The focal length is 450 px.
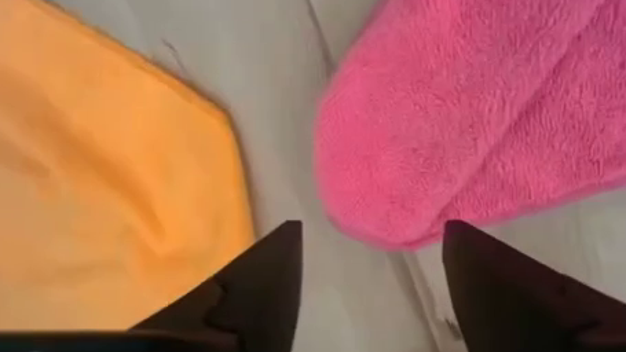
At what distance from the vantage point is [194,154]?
0.244m

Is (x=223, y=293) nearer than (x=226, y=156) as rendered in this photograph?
Yes

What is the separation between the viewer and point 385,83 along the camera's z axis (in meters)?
0.195

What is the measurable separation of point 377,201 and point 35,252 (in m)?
0.246

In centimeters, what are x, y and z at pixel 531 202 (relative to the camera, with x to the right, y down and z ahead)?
(10.2, 1.2, 20.2)

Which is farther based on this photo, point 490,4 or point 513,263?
point 490,4

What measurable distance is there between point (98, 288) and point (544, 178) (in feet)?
0.929

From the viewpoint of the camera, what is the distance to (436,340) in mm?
247

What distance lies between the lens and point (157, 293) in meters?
0.293

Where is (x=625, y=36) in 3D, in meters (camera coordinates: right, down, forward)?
(0.123, -0.055, 0.167)

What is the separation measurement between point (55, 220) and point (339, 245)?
0.187 meters

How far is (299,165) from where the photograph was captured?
233 mm

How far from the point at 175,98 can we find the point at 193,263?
98 millimetres

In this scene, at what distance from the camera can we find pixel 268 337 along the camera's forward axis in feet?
0.237

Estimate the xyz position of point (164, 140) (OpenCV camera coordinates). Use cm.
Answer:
(-8.0, -1.9, 24.7)

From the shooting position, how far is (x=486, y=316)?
3.24 inches

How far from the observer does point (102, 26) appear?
0.777 ft

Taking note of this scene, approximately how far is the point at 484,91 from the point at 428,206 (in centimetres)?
5.8

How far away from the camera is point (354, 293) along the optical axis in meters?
0.253

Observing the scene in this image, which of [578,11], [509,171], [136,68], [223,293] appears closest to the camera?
[223,293]

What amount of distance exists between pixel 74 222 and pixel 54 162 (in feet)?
0.134

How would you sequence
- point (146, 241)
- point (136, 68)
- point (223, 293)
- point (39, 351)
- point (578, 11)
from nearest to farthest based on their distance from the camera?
point (39, 351), point (223, 293), point (578, 11), point (136, 68), point (146, 241)

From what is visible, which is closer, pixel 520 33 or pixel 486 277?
pixel 486 277
